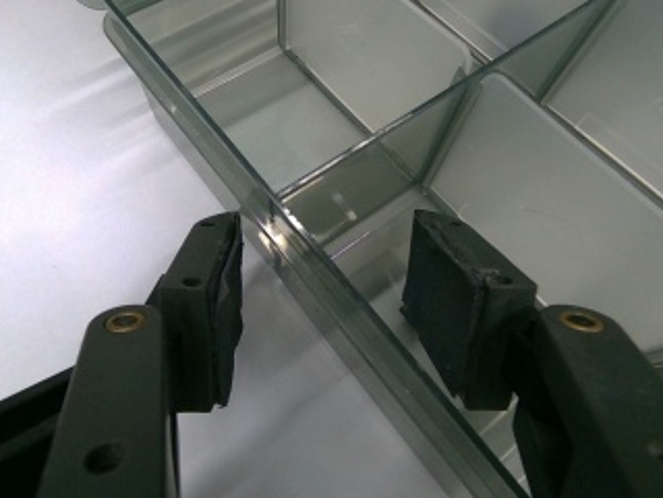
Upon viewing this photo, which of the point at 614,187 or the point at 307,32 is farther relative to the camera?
the point at 307,32

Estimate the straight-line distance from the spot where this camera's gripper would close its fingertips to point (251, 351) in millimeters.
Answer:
27

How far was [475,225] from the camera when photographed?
0.380ft

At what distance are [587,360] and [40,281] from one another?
0.115 metres

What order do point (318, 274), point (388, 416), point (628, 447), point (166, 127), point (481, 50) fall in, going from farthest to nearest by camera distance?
point (481, 50) → point (166, 127) → point (388, 416) → point (318, 274) → point (628, 447)

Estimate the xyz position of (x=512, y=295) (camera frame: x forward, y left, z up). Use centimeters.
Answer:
(6.7, -2.6, -0.7)

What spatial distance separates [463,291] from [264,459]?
5.7cm

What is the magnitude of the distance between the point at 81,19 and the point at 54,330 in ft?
0.349

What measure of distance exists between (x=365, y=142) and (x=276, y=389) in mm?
58

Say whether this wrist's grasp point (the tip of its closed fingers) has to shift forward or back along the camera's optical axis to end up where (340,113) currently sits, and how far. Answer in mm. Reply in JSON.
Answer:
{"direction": "forward", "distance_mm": 21}

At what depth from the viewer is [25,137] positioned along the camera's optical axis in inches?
4.85

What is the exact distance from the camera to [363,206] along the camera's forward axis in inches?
4.40

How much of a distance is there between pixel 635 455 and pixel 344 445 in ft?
0.211

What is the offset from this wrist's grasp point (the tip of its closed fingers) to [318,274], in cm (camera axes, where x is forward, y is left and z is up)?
(-4.3, 0.3, 0.3)

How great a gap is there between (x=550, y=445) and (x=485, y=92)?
6.3 cm

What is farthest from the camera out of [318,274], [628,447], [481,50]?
[481,50]

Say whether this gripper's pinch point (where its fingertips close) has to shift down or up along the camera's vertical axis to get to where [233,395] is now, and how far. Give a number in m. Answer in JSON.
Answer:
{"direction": "down", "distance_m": 0.026}

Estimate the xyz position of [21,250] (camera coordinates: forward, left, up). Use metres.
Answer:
(0.109, 0.080, 0.000)

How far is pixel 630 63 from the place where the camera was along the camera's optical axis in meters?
0.114

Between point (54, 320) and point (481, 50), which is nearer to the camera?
point (54, 320)

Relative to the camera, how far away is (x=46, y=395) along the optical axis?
57mm

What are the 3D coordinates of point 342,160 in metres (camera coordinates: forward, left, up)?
(0.079, -0.002, 0.015)

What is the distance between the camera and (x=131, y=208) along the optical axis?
11.7 cm

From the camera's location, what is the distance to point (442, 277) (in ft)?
0.262

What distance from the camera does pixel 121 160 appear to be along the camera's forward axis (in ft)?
0.403

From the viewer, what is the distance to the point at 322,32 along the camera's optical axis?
0.121 m
